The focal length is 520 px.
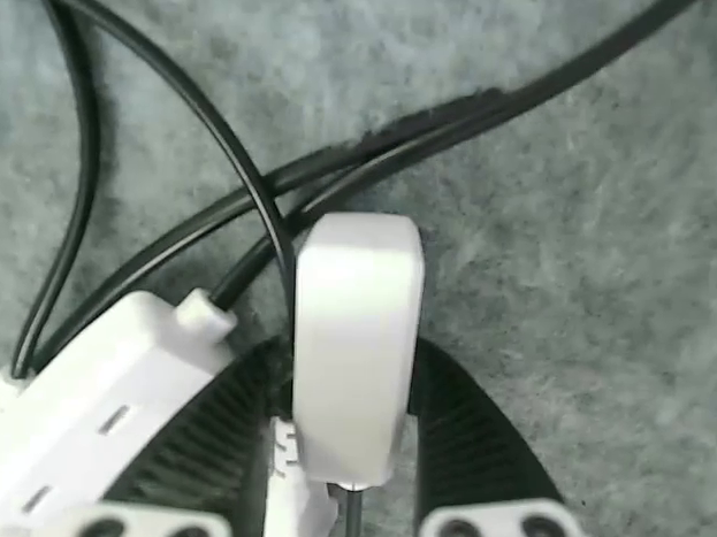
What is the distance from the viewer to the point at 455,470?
8.8cm

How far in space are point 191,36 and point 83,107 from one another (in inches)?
1.04

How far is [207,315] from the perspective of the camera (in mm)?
110

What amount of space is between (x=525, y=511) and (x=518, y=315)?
52 mm

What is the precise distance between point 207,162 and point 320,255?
36 mm

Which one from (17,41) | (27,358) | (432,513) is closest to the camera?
(432,513)

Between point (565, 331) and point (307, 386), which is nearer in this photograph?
point (307, 386)

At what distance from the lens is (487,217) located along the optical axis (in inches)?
4.38

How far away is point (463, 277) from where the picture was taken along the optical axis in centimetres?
11.8

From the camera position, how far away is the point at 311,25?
99 millimetres

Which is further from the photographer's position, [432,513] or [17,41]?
[17,41]

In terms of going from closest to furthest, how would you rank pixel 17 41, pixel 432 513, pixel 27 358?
1. pixel 432 513
2. pixel 17 41
3. pixel 27 358

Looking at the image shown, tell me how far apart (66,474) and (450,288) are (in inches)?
3.50

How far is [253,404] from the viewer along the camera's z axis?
10.2cm

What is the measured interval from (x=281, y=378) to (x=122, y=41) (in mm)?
73

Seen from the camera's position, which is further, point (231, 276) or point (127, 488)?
point (231, 276)

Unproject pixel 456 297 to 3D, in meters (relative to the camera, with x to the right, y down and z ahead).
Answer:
(0.023, 0.007, 0.120)

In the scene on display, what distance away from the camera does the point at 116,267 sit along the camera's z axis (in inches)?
4.66

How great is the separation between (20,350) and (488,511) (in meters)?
0.108

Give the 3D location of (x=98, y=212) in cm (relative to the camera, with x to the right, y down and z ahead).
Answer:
(-5.6, -1.2, 11.3)

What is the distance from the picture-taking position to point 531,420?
0.435 ft

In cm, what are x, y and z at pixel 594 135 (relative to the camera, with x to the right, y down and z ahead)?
(4.9, -2.8, 10.6)

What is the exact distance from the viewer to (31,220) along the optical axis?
11.6cm
